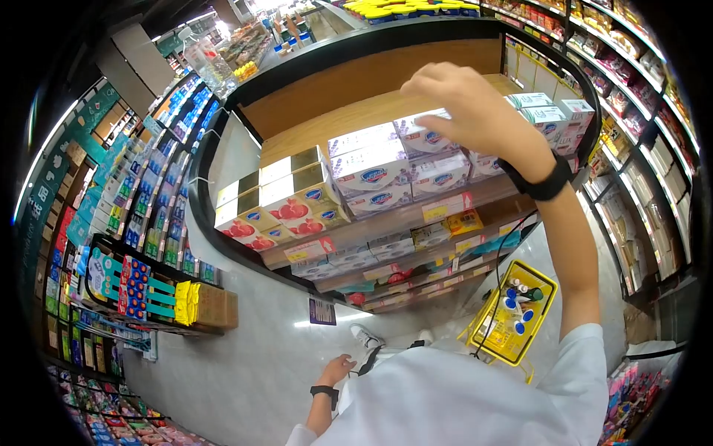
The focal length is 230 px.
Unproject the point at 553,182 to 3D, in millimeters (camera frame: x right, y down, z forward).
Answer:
(197, -44, 167)

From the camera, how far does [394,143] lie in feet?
0.916

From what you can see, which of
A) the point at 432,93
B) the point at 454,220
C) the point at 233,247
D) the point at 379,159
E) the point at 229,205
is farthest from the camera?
the point at 454,220

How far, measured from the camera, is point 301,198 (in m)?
0.296

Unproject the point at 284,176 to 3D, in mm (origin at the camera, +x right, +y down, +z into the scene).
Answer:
(-106, -69, 305)

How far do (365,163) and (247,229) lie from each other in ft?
0.698

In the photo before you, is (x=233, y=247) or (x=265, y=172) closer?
(x=265, y=172)

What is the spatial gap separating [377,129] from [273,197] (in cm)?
17.2

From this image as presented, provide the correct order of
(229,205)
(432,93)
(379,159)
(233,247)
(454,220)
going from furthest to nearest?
(454,220) > (233,247) > (229,205) > (379,159) > (432,93)

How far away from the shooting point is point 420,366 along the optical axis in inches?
13.40

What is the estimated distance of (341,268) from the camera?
1.864ft

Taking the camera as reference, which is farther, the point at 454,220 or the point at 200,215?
the point at 454,220

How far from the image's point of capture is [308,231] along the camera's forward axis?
0.380 m

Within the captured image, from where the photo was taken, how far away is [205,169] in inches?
12.26

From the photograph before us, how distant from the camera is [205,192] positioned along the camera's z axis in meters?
0.306

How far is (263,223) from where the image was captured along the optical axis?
0.331 m

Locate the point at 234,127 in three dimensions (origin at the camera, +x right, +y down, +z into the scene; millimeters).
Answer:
(-317, -248, 474)

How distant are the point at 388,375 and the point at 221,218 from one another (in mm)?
403

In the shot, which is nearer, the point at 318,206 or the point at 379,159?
the point at 379,159

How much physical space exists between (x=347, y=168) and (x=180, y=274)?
6.005 feet

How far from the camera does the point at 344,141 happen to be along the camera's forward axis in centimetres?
30.2

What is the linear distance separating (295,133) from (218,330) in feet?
6.136

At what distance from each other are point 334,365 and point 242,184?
0.523 meters
